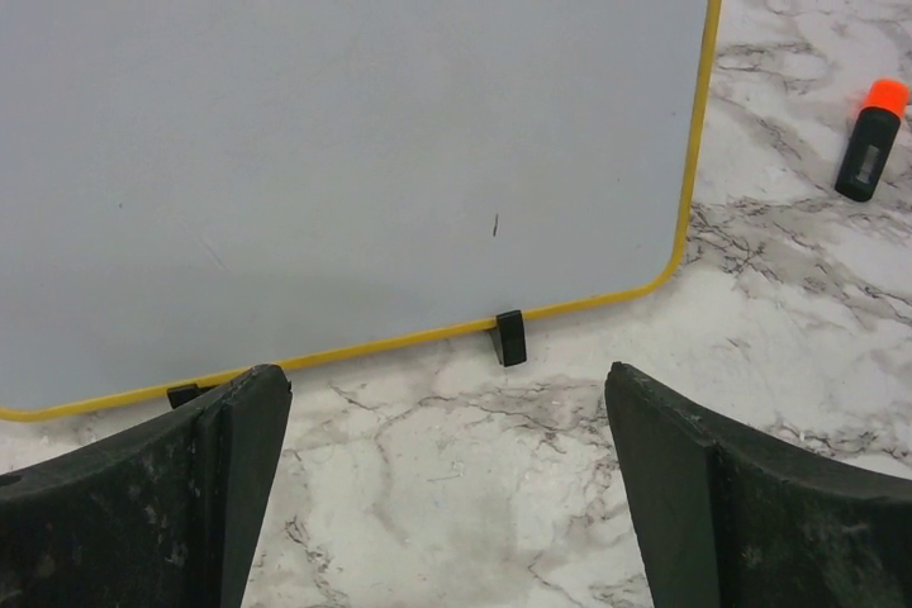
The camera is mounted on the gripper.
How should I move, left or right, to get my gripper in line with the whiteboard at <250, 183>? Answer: left
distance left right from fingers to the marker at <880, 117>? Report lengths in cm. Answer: right by 29.8
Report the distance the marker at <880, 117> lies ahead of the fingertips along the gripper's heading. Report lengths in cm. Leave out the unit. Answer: 26.5
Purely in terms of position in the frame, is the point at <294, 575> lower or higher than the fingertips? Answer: Lower.
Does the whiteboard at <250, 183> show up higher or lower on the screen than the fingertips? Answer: Higher.
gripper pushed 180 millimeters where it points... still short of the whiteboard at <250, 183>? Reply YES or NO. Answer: NO.
